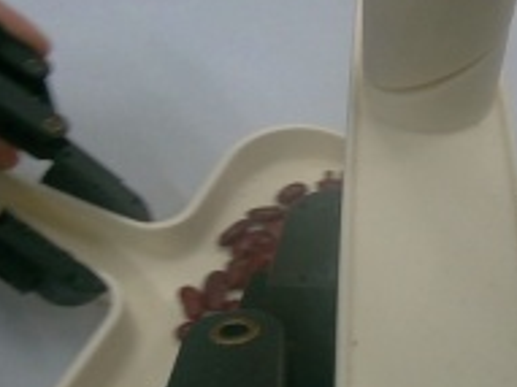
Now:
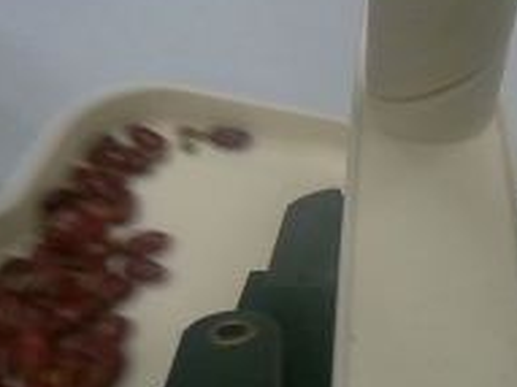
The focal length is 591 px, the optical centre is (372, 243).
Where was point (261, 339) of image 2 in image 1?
on the gripper
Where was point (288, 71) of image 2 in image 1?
hidden
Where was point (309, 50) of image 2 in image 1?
hidden
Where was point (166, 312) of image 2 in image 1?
hidden
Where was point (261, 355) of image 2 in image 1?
on the gripper
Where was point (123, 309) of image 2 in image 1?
hidden
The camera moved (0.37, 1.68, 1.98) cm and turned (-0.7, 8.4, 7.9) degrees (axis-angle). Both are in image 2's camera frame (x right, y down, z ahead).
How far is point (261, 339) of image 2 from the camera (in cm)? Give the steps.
Same point in image 1: it moves with the camera, so can't triangulate
Estimated depth ≈ 7.3 cm
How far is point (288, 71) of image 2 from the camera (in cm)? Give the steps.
Same point in image 1: hidden, so can't triangulate
Estimated depth ≈ 26.5 cm
